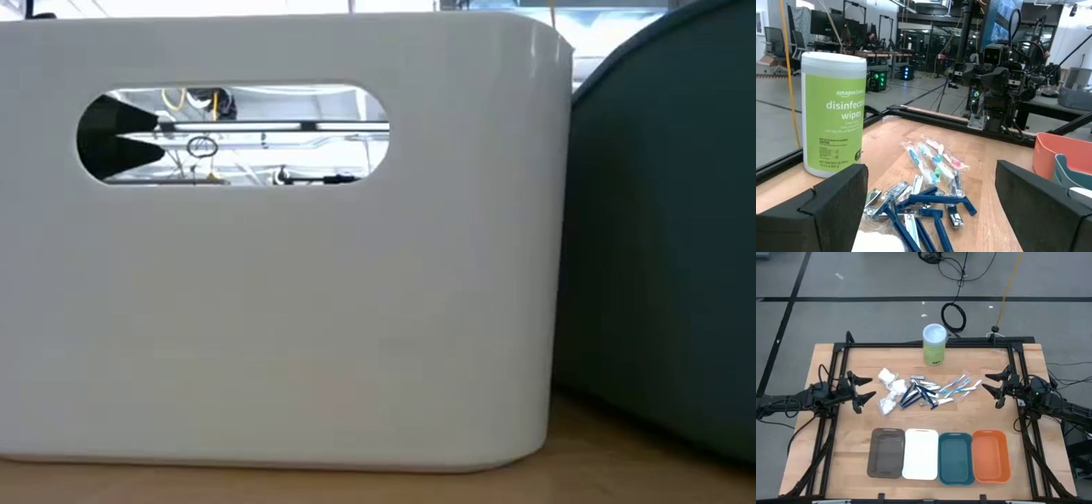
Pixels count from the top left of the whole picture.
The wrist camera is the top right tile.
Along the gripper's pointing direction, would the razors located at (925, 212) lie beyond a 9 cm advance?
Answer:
yes
